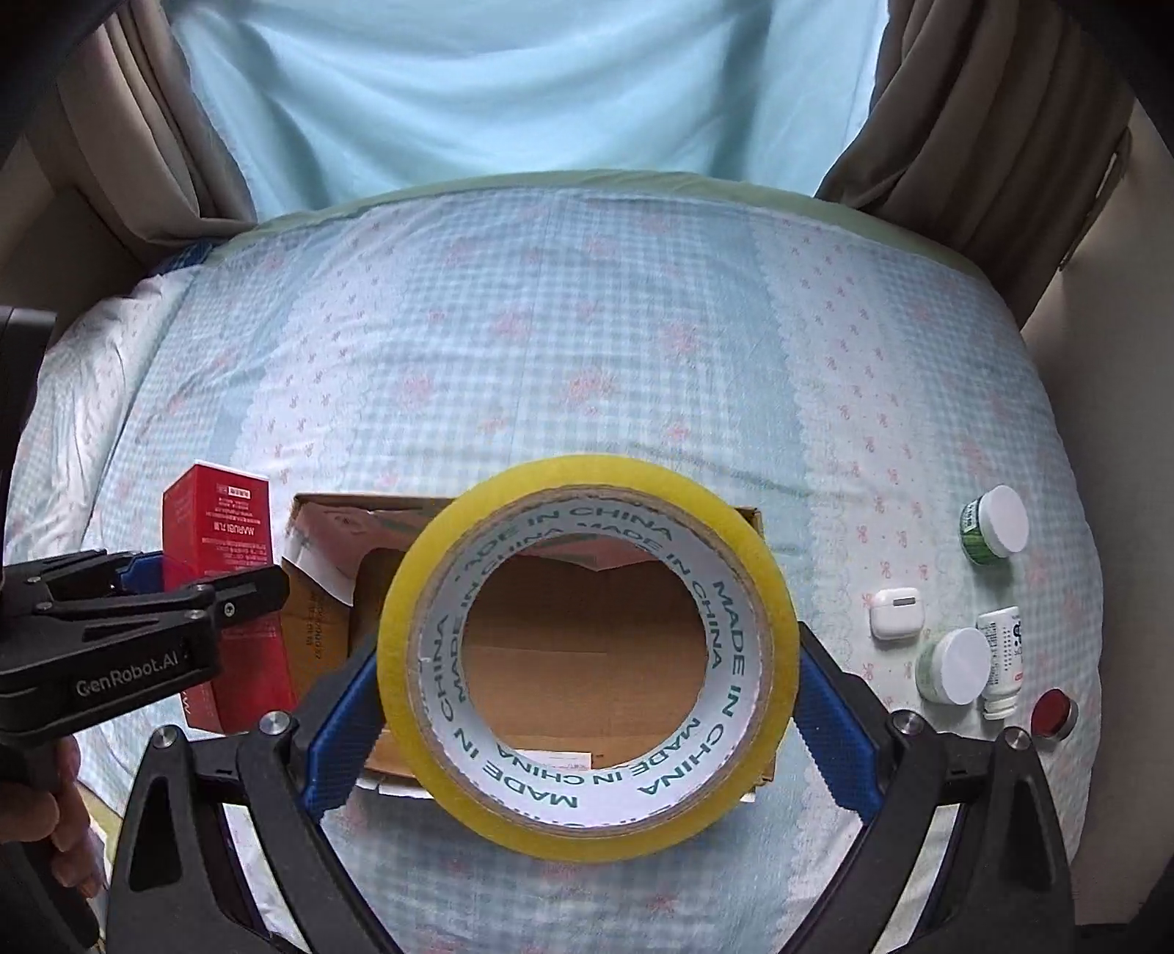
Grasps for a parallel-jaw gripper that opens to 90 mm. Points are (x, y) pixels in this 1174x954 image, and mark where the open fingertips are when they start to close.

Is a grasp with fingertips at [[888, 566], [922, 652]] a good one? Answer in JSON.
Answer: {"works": false, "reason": "blocked"}

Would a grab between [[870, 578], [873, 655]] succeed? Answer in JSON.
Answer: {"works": false, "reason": "slips"}

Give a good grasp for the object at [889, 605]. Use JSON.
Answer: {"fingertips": [[894, 578], [895, 652]]}

